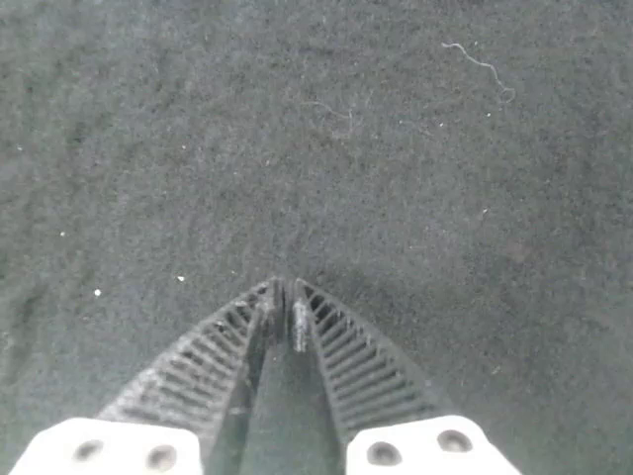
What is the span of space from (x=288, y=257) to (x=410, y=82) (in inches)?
2.98

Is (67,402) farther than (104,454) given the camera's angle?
Yes

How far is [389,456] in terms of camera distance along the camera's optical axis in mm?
76

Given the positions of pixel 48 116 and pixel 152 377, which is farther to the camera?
pixel 48 116

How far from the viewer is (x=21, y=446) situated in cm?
14.6

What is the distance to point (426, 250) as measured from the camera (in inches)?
6.07

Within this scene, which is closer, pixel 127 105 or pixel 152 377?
pixel 152 377

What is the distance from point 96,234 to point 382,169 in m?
0.100

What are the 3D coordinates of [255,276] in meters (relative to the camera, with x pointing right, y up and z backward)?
(-0.019, -0.015, -0.152)

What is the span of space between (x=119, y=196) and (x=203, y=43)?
0.200 ft

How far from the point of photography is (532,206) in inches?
6.20

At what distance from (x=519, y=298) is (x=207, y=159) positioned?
117mm

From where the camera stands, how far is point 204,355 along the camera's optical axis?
9.7 centimetres

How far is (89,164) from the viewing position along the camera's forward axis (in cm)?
15.4

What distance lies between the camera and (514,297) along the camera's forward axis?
15.4 cm

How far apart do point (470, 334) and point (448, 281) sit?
0.019 m

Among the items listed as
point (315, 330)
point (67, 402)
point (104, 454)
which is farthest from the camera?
point (67, 402)

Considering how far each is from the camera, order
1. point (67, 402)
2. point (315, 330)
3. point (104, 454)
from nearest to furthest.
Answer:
point (104, 454) → point (315, 330) → point (67, 402)

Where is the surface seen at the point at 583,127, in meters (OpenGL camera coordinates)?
(0.096, 0.038, -0.160)

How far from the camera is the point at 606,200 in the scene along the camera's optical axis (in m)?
0.158

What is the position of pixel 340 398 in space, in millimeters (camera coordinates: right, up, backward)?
(6, -33, -91)

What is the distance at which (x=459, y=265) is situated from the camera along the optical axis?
154mm

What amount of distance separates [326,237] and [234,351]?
0.209ft
